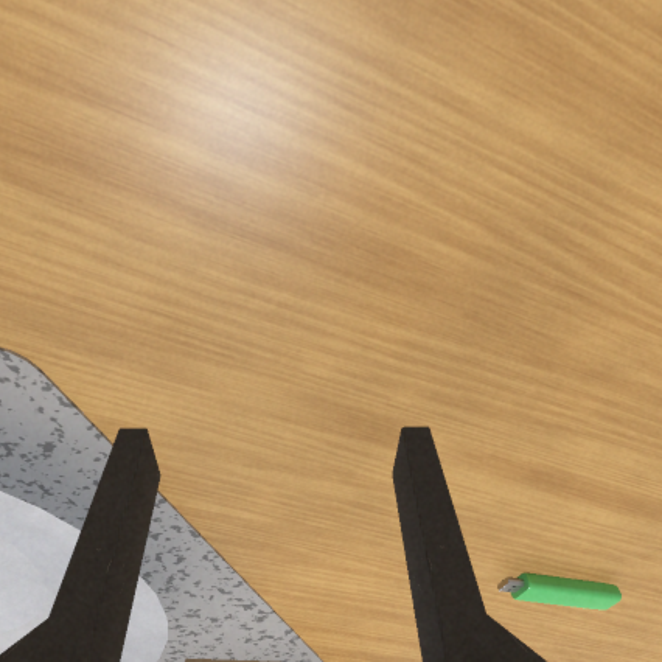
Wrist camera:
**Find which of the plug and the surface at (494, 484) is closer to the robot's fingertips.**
It's the surface at (494, 484) that's closer.

